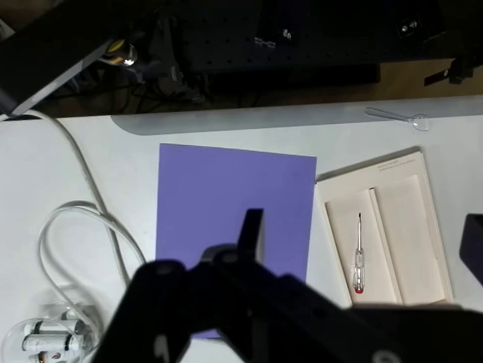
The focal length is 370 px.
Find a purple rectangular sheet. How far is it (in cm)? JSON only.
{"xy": [219, 182], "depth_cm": 61.7}
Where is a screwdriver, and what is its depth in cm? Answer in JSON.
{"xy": [357, 275], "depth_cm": 65.2}
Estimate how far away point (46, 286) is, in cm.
61.5
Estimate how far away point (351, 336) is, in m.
0.075
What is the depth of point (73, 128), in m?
0.588
